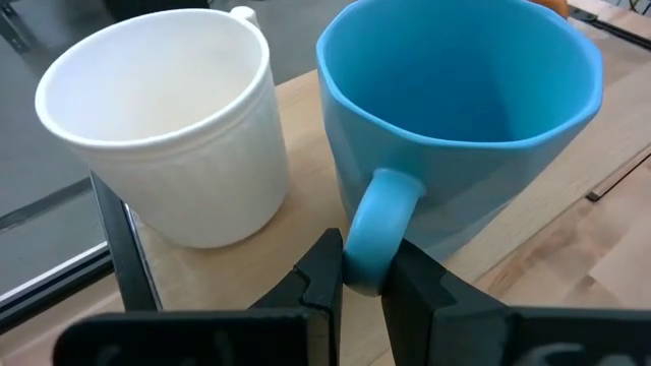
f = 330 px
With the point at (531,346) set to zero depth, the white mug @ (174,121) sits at 5.5in.
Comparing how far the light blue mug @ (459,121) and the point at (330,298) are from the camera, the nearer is the point at (330,298).
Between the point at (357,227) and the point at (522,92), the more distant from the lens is the point at (522,92).
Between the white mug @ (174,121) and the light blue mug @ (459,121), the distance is 5.9in.
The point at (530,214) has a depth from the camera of 9.0in.
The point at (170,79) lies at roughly 6.7in from the camera.
